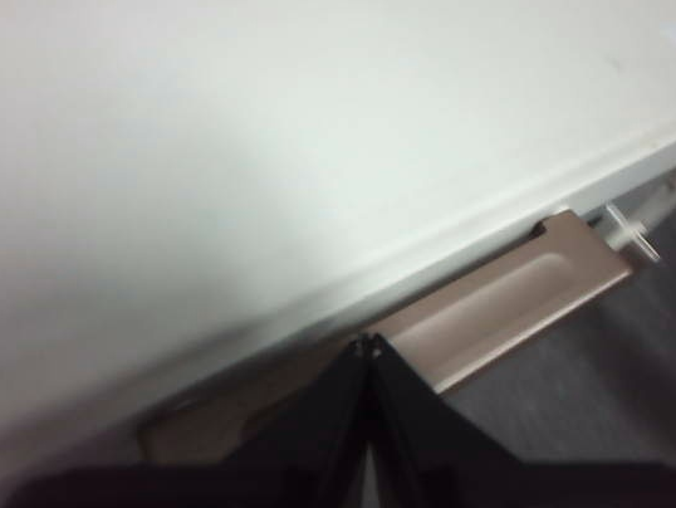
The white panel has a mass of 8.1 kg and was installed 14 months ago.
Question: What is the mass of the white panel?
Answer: The white panel has a mass of 8.1 kg.

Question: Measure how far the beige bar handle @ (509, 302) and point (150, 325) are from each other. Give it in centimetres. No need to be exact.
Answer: 9

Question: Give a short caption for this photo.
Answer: Gripper near a beige bar and white panel

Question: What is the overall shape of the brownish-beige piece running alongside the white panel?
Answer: A long, straight bar

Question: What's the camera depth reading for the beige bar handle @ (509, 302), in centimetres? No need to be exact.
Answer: 15

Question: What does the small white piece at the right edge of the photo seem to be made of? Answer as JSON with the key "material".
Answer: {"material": "plastic"}

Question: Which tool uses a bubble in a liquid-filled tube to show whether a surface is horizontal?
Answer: A spirit level

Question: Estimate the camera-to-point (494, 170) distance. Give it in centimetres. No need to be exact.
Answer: 16

